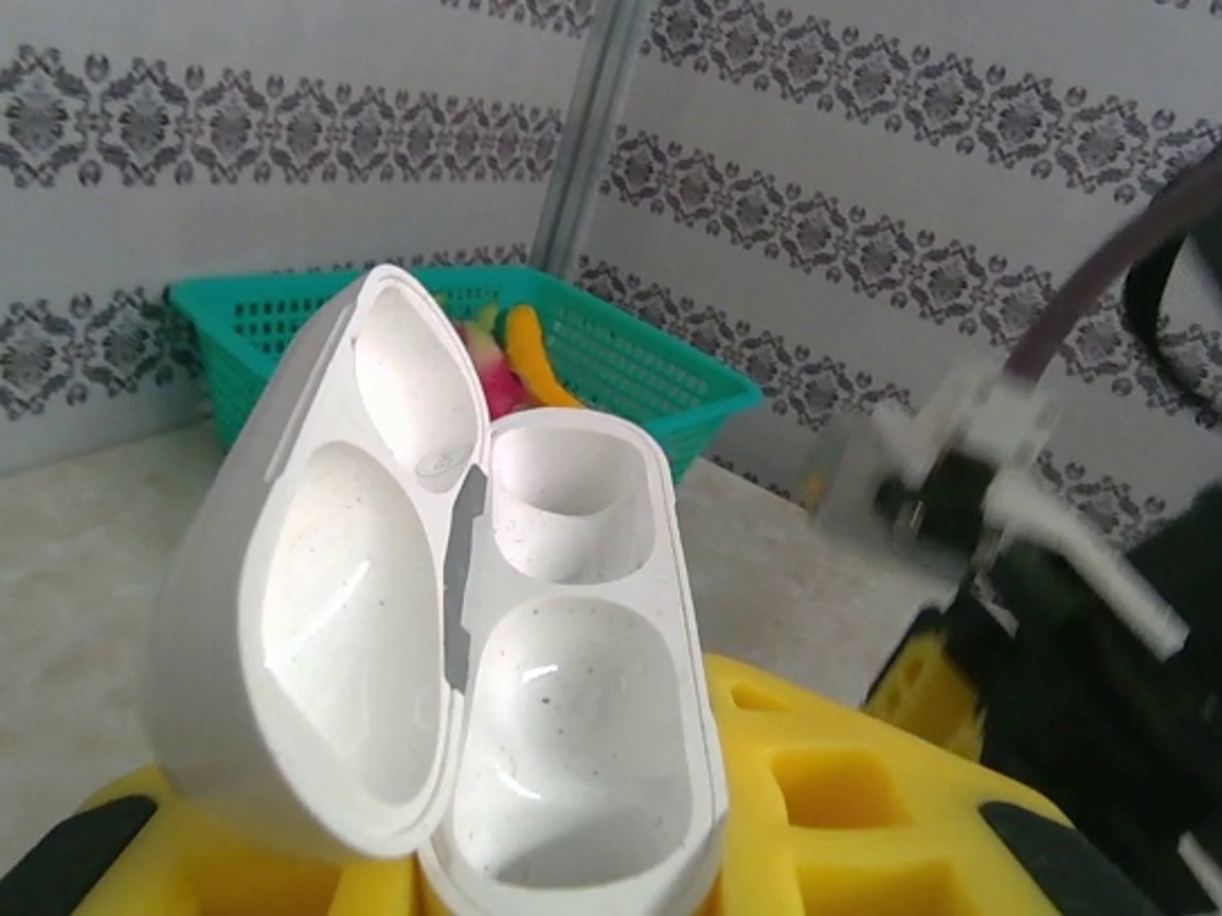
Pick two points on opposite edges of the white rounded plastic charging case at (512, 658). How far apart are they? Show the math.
True size ≈ 4.0 cm
Edge pixels: (212, 489), (723, 777)
Size in pixels = sqrt((723 - 212)^2 + (777 - 489)^2) = 587 px
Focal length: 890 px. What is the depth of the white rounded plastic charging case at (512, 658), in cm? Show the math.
Distance from the camera = focal length * true size / size in pixels = 890 * 4.0 / 587 = 6.1 cm
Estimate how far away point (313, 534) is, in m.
0.061
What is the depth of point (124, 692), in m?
0.388
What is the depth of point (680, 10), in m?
0.797
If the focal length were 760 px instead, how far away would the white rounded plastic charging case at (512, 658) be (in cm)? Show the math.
Distance from the camera = focal length * true size / size in pixels = 760 * 4.0 / 587 = 5.2 cm
